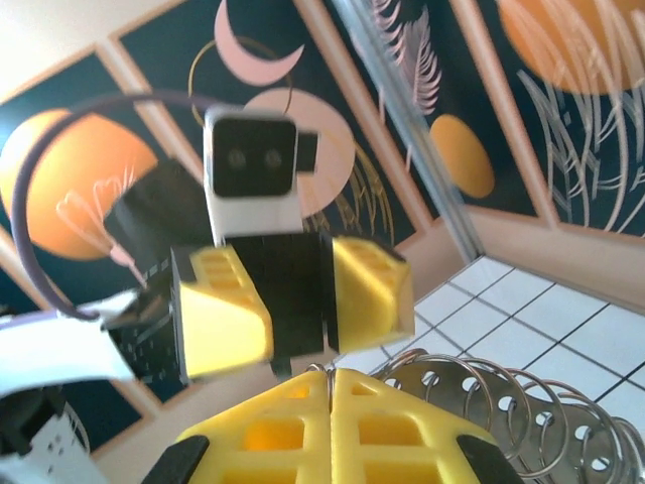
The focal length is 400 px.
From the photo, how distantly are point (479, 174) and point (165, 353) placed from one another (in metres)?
0.643

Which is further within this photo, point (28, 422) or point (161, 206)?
point (28, 422)

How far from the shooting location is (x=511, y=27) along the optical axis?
1.592 ft

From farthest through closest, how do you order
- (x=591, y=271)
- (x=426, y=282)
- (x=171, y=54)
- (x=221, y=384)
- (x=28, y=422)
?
(x=426, y=282) > (x=221, y=384) > (x=171, y=54) > (x=591, y=271) > (x=28, y=422)

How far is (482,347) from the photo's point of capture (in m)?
0.642

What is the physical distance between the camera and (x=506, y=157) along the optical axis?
0.640 metres

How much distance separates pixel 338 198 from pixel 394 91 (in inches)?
9.40

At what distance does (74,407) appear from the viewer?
77.1 cm

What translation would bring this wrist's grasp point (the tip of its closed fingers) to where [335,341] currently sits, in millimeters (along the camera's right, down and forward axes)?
(4, 14, 109)

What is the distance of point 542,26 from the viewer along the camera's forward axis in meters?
0.448

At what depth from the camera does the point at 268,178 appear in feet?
0.663

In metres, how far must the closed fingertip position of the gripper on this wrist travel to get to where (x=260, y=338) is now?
0.041

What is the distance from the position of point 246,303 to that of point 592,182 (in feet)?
1.792

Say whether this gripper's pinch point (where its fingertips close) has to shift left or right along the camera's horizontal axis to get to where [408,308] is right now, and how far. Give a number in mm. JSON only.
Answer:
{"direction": "right", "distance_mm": 31}

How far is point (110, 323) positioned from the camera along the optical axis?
0.306m

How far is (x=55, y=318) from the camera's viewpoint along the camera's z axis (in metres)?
0.341

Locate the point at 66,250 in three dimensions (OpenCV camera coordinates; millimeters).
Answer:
(-464, 8, 715)

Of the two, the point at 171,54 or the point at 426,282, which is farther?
the point at 426,282

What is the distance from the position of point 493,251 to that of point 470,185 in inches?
6.69

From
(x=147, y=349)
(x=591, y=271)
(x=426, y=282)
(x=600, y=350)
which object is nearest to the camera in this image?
(x=147, y=349)

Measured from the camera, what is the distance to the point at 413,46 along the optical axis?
26.85 inches

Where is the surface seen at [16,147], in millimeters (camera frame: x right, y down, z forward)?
(-513, -165, 662)

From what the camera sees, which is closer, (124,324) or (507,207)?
(124,324)

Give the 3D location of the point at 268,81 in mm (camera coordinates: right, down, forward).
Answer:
(-101, -310, 745)

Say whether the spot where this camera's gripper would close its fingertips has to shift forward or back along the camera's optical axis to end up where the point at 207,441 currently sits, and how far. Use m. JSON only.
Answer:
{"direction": "back", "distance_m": 0.031}

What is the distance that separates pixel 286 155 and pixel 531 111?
1.549 feet

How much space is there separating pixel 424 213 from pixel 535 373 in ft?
1.388
